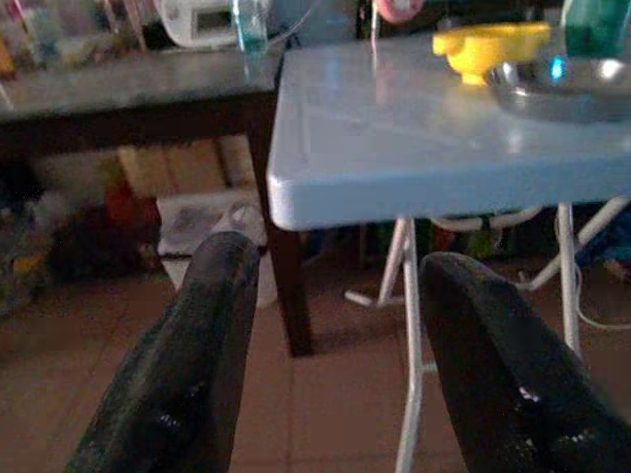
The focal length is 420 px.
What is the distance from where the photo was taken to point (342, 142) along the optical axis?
35.6cm

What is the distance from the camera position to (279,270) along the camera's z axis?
3.016 ft

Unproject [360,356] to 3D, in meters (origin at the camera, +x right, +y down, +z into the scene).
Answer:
(0.113, 0.301, 1.046)

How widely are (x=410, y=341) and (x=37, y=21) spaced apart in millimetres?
1195

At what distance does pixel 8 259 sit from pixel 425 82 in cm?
130.3

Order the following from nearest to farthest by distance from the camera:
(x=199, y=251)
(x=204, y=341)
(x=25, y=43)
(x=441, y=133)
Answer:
(x=204, y=341) → (x=199, y=251) → (x=441, y=133) → (x=25, y=43)

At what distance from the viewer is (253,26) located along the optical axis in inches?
32.95

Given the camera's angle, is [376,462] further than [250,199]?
No

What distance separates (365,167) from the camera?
305 mm

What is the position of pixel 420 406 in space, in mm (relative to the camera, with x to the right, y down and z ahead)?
(211, 344, 839)

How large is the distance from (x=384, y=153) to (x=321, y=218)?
7.7 cm

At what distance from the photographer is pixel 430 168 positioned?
0.29 m

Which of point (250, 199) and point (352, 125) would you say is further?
point (250, 199)

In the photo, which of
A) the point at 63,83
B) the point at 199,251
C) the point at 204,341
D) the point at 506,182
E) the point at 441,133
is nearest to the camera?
the point at 204,341

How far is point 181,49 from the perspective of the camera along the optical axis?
101.6 centimetres

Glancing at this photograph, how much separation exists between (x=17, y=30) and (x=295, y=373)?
3.687 feet

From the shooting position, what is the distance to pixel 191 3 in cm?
98.1

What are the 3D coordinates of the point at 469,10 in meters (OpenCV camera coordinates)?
(0.319, -0.468, 0.853)

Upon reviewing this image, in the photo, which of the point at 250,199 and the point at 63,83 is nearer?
the point at 63,83

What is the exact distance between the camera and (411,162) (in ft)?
1.01

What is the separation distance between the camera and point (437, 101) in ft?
1.43

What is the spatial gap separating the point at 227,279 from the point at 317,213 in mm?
226

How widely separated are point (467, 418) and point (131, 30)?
4.233ft
